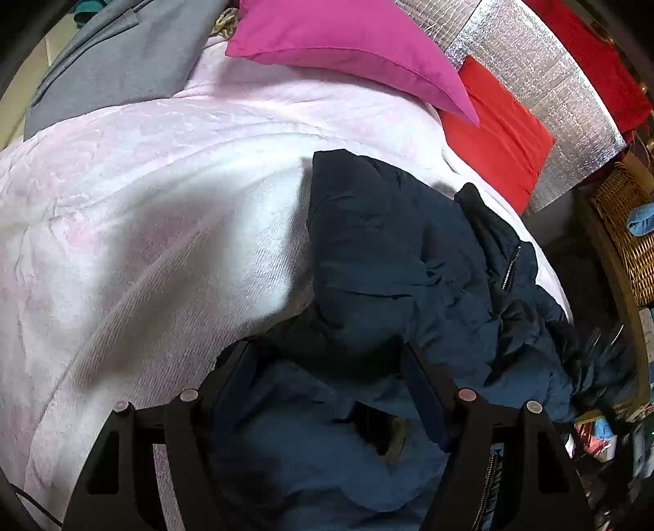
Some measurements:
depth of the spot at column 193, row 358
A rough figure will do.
approximately 4 in
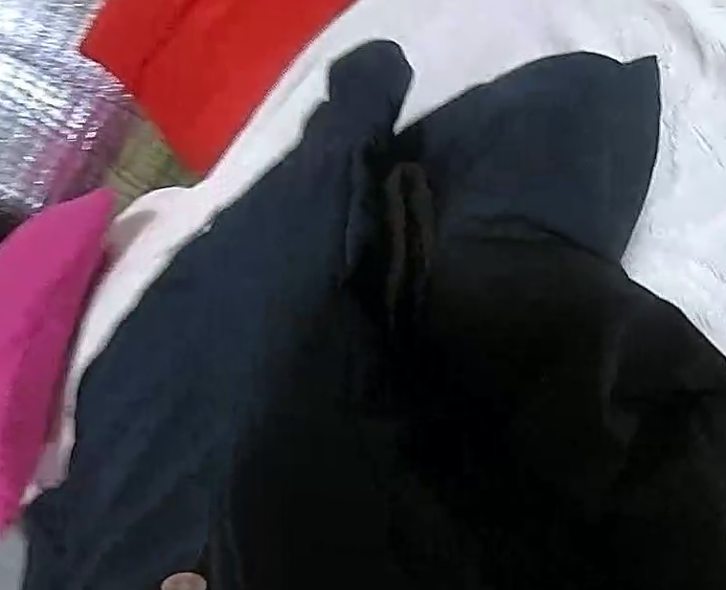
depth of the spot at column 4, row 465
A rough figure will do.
approximately 21 in
